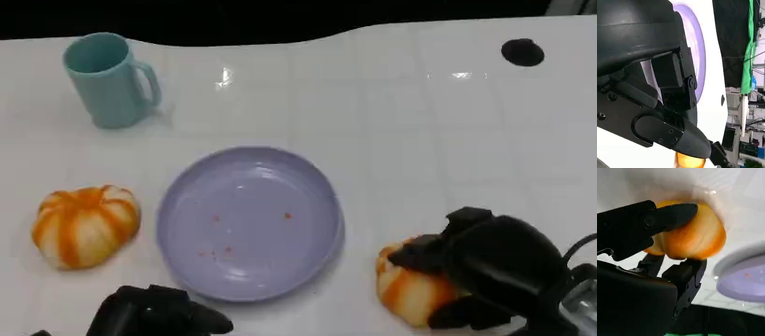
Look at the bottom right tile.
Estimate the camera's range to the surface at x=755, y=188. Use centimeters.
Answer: 11.9 cm
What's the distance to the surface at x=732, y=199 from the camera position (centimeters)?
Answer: 13.1 cm
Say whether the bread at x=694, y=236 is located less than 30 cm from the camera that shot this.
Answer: yes
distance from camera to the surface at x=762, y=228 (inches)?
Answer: 6.1 in
